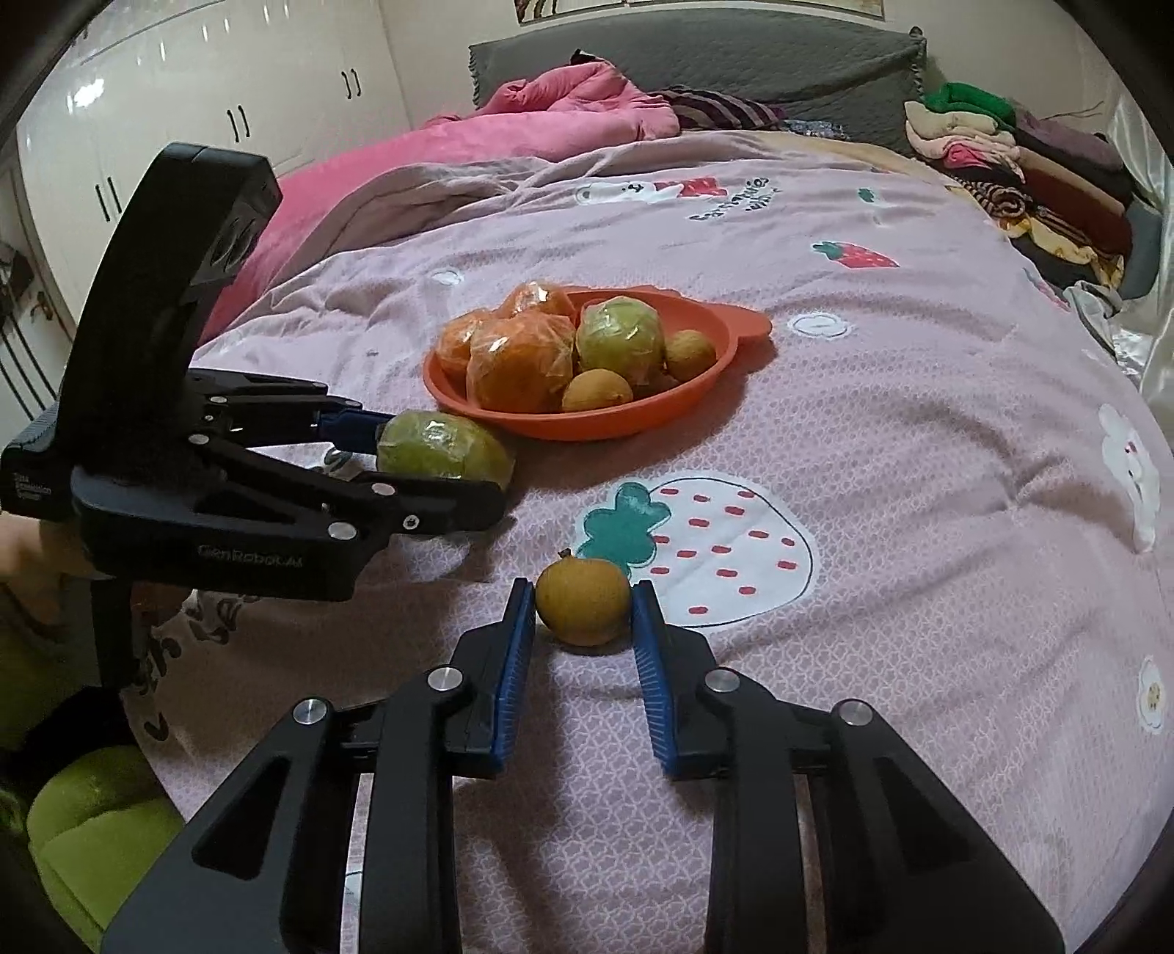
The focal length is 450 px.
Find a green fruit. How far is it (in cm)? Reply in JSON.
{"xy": [621, 336], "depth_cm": 17.2}
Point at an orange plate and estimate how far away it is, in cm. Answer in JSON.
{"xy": [727, 326], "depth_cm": 18.5}
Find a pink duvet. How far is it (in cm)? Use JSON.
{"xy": [588, 97], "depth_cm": 112.1}
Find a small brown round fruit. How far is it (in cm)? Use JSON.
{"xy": [585, 597], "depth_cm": 11.0}
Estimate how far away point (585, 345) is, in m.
0.177
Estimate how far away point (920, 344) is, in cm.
17.3
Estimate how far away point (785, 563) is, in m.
0.128
